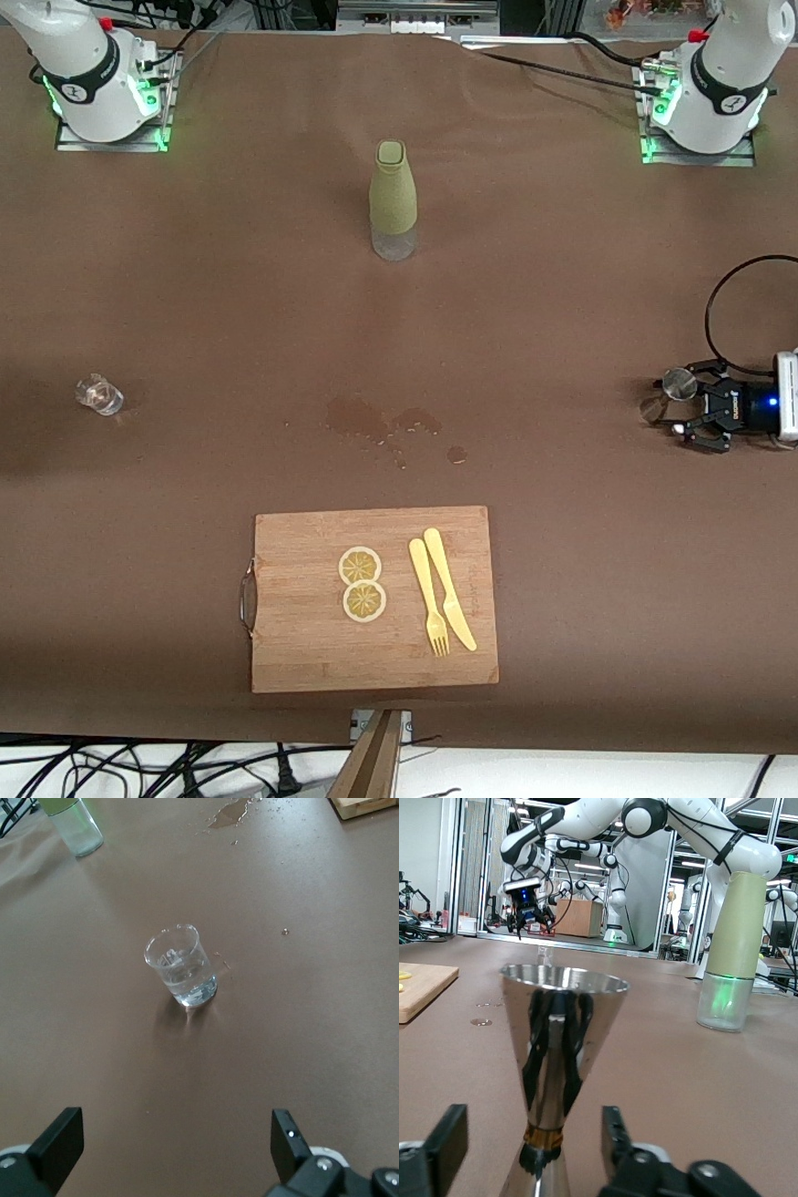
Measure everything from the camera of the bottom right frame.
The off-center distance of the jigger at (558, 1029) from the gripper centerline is 0.011 m right.
